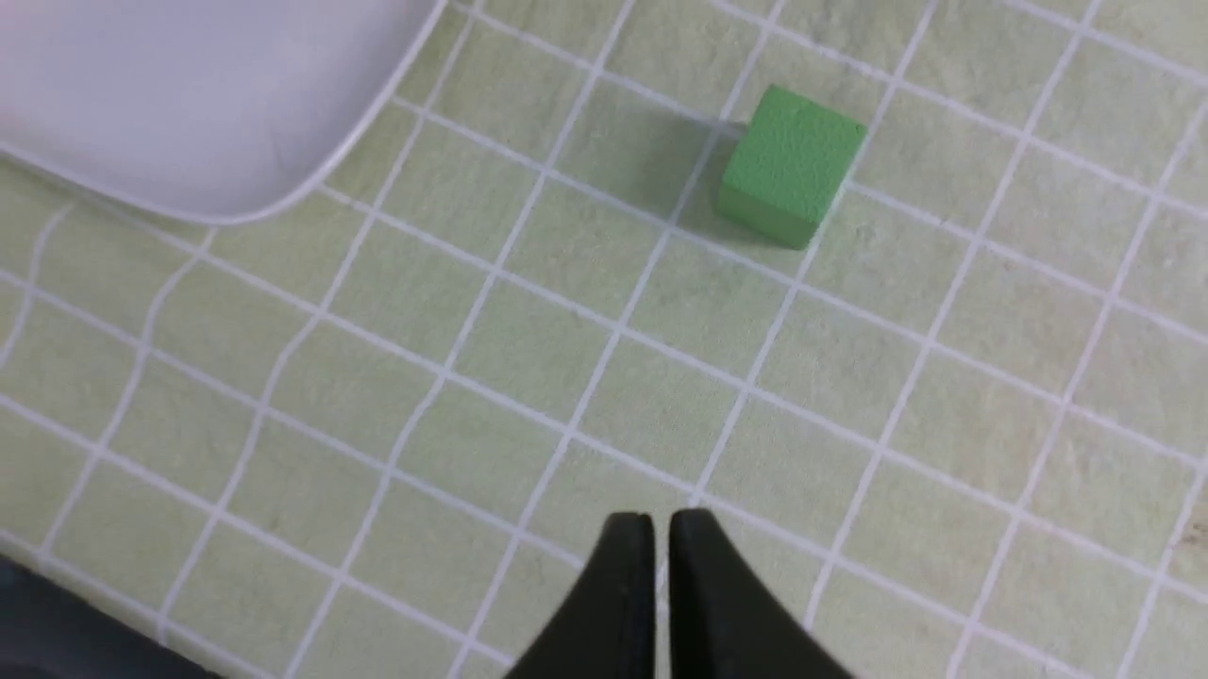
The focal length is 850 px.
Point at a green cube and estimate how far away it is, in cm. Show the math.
Pixel: (795, 154)
Edge pixels: (756, 230), (819, 105)
Apparent size = √((819 - 756)² + (230 - 105)²) = 140 px
Actual size ≈ 4.5 cm
Depth = focal length × actual size / apparent size = 850 × 4.5 / 140 = 27.3 cm
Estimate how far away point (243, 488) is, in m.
0.30
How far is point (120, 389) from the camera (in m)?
0.30
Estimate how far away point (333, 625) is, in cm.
29.1
